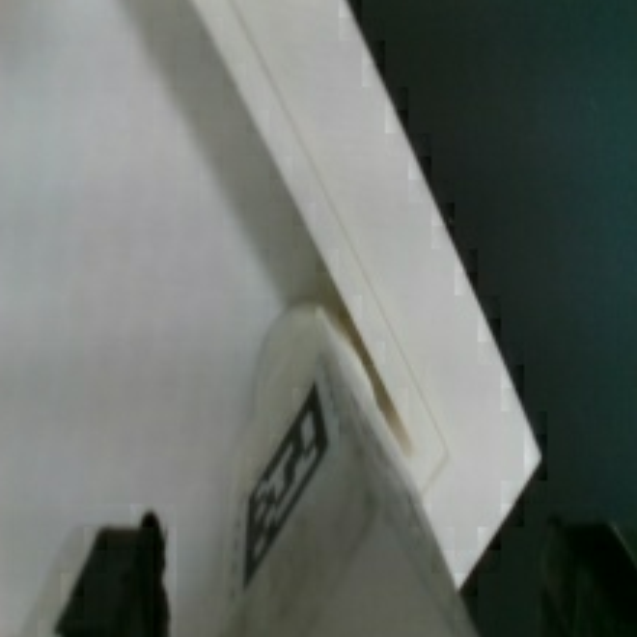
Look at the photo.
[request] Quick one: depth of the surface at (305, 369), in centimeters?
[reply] The range from the camera to the surface at (305, 369) is 9.9 cm.
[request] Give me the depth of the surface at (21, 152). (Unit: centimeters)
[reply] The estimated depth of the surface at (21, 152) from the camera is 12.8 cm.
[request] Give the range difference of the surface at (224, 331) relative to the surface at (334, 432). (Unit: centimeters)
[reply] Depth-wise, the surface at (224, 331) exceeds the surface at (334, 432) by 5.9 cm.
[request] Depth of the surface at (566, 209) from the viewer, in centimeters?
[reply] From where the picture was taken, the surface at (566, 209) is about 15.4 cm away.
